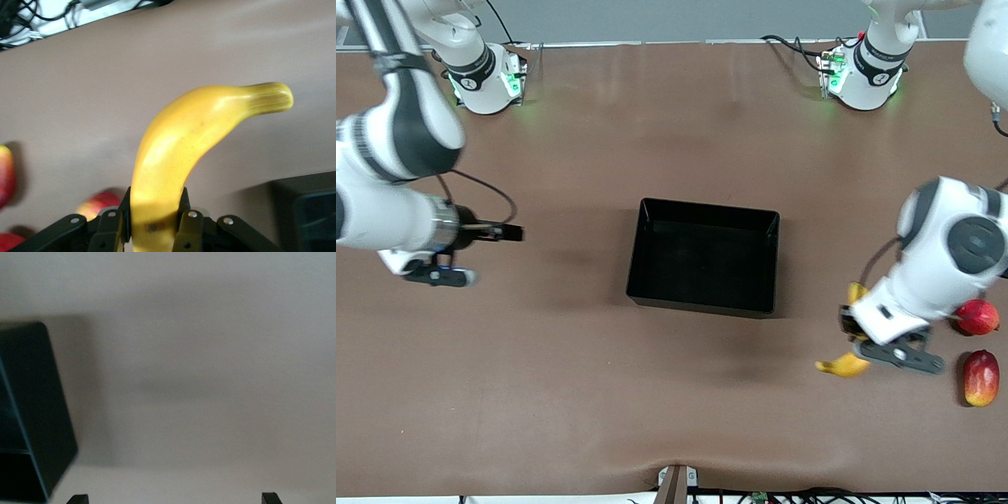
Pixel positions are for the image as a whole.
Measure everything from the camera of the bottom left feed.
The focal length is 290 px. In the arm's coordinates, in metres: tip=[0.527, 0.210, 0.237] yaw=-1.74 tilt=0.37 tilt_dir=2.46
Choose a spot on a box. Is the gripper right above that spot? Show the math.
Box: pixel (4, 413)
Going straight down, the gripper lands at: (218, 362)
Error right in the image: about -0.317 m
Error up in the image: about -0.086 m
Image right, in the arm's axes = (cos(yaw), sin(yaw)) = (cos(-1.74), sin(-1.74)) = (-0.168, -0.986)
Image up, in the arm's axes = (-sin(yaw), cos(yaw)) = (0.986, -0.168)
Move = error right * image right + error up * image up = -0.317 * (-0.168, -0.986) + (-0.086) * (0.986, -0.168) = (-0.032, 0.327) m
Target = tip + move = (0.527, 0.210) + (-0.032, 0.327) = (0.495, 0.537) m
Distance to move = sqrt((-0.032)^2 + 0.327^2) = 0.329 m
Lined up (within 0.02 m)? 0.329 >= 0.02, so no
